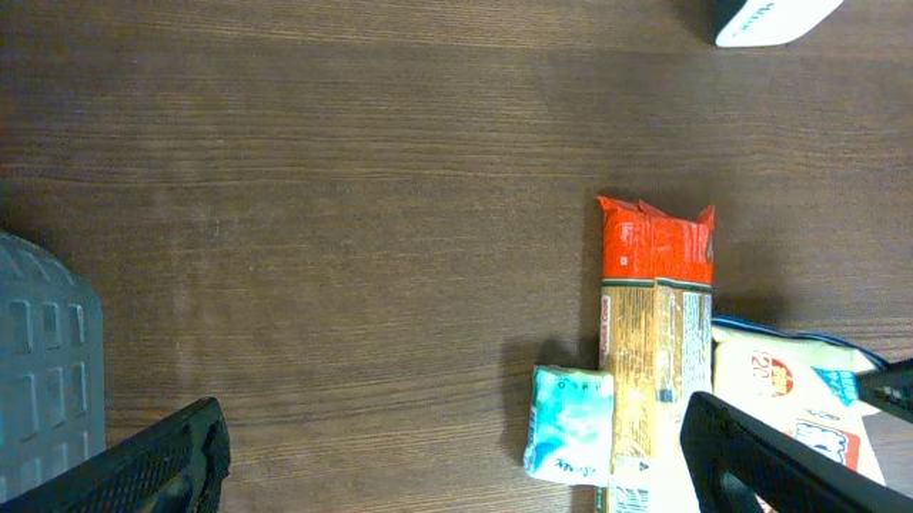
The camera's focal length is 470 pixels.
- how far is the hand from the white barcode scanner at the finger tips
(in millimetres) Reply in plain English.
- The distance separating the white barcode scanner from the fingertips is 429 mm.
- gap between jaw tips and the orange pasta pack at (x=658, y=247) (millimetres)? Reply in plain English.
- The distance separating the orange pasta pack from the fingertips is 282 mm.
